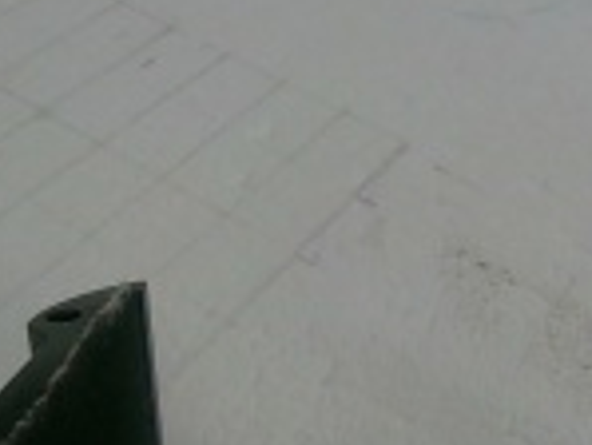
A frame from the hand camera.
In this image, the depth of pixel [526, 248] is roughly 0.20 m.
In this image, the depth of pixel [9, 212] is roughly 0.20 m.
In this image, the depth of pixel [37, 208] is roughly 0.20 m.
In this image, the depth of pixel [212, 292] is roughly 0.19 m.
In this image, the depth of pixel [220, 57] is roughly 0.24 m.
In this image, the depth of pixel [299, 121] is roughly 0.23 m.
